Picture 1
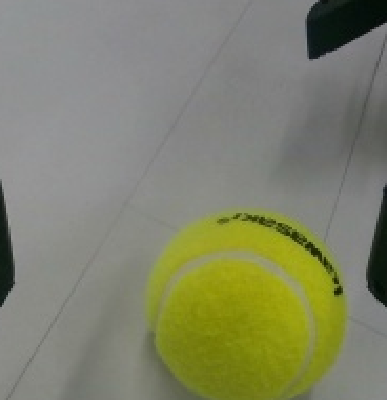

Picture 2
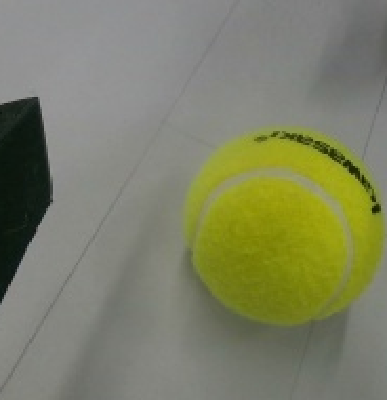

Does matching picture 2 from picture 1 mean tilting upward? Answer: No
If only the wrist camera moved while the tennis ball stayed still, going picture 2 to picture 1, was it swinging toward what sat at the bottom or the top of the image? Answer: The top
